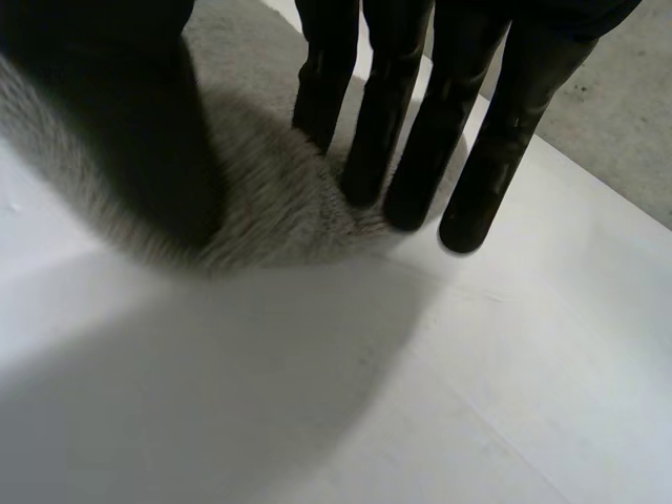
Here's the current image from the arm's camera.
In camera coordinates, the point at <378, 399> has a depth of 12.9 centimetres.
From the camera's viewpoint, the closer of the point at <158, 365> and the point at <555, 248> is the point at <158, 365>.
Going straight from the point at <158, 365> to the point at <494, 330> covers 14.0 centimetres.
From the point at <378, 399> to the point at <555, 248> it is 21.7 centimetres.
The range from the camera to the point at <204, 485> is 9.1 centimetres.
